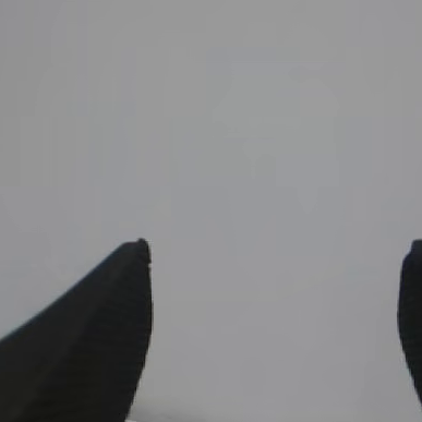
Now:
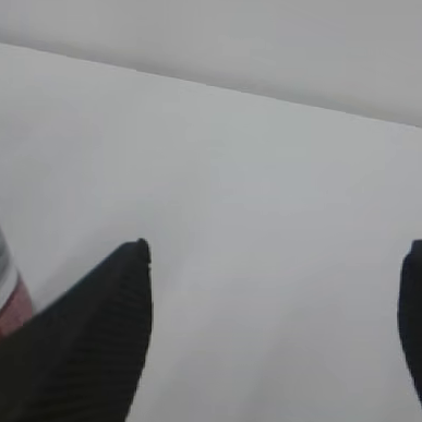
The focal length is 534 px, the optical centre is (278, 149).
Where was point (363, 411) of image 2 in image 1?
out of view
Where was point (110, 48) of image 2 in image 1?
hidden
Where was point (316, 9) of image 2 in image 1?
[200, 351]
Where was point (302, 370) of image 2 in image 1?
out of view
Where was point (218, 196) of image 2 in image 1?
out of view
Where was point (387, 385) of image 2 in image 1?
out of view
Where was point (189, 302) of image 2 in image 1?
out of view
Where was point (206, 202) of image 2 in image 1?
out of view
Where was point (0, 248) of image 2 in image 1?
out of view
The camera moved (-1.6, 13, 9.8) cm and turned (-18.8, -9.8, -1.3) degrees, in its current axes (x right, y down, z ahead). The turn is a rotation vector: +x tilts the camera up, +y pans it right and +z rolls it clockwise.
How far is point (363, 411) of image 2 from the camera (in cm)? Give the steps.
Match in image 1: out of view, so can't triangulate
Depth by eye ≈ 23.8 cm
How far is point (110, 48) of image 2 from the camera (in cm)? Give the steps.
Match in image 1: hidden, so can't triangulate
Depth by eye ≈ 54.1 cm
